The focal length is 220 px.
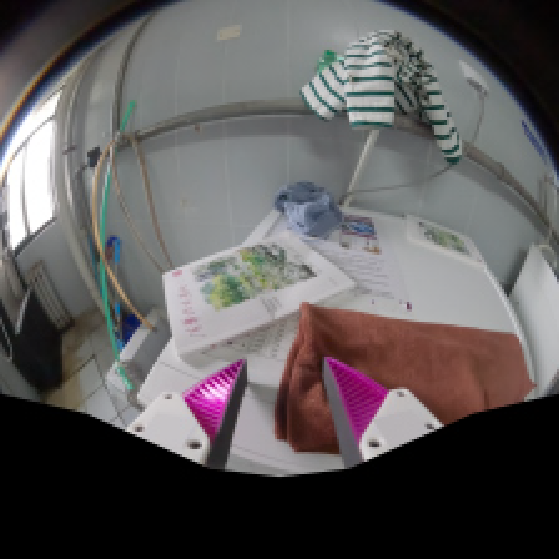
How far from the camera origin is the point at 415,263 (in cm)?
35.2

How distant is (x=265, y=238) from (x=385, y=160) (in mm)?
404

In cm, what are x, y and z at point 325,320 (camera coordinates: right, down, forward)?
(4.9, 4.4, 22.6)

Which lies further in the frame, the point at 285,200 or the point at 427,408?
the point at 285,200

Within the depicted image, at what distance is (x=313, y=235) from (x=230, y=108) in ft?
1.330

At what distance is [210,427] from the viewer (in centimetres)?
7.5

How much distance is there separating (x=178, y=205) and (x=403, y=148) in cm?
79.1

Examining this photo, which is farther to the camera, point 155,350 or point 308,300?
point 155,350

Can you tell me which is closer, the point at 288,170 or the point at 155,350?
the point at 288,170

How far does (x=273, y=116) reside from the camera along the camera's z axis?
0.486 metres

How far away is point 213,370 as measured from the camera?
0.195 m

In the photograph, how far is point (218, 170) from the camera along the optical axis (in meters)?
0.628

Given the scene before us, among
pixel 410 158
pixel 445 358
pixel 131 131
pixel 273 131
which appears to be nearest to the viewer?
pixel 445 358

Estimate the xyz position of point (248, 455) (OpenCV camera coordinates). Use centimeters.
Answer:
(-2.5, 14.1, 12.9)

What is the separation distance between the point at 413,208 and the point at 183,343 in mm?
647

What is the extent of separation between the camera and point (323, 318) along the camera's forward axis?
22.9 centimetres

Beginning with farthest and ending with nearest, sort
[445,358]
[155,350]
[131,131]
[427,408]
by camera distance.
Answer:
1. [155,350]
2. [131,131]
3. [445,358]
4. [427,408]

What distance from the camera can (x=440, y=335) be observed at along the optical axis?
0.202 meters

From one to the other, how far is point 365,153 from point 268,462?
22.15 inches

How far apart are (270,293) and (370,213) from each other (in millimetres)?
416

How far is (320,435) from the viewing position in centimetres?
13.4

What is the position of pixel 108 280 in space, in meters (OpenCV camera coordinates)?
(-1.211, 0.013, 1.184)

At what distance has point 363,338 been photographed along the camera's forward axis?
0.690ft
